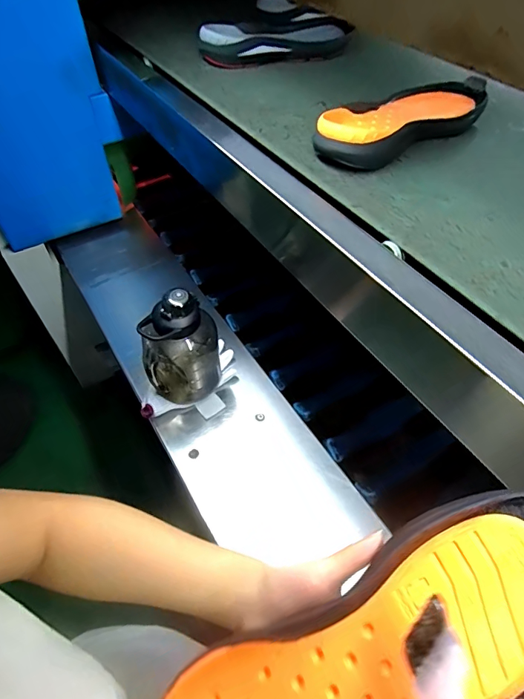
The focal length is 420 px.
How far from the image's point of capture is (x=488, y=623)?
0.268 metres

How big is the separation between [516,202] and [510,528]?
0.383m

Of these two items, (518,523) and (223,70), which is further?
(223,70)

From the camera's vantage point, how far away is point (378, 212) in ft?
1.553

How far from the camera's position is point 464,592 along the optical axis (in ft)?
0.907

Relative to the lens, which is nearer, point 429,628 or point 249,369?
point 429,628

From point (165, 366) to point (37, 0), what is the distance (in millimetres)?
627

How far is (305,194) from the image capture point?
500mm

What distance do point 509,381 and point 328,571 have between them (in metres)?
0.199

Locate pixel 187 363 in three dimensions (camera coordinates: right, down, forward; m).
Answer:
(-0.128, 0.024, 0.719)

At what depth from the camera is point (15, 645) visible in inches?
8.82

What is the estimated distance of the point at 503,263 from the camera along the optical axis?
41.8 cm

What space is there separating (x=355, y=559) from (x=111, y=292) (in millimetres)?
846

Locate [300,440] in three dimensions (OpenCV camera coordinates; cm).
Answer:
(6.8, 16.3, 75.0)

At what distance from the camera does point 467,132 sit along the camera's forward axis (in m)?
0.586

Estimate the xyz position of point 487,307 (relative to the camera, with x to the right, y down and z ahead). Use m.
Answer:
(0.205, -0.038, 0.381)

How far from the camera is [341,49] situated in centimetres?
74.1

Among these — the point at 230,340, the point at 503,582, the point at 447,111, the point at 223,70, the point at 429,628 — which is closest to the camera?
the point at 429,628

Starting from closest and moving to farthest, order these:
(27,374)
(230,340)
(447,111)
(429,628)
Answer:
(429,628)
(447,111)
(230,340)
(27,374)

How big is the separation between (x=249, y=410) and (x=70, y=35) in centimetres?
75.8

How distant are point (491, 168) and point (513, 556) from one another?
0.471 meters

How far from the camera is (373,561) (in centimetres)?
29.2

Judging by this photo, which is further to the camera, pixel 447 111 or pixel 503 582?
pixel 447 111
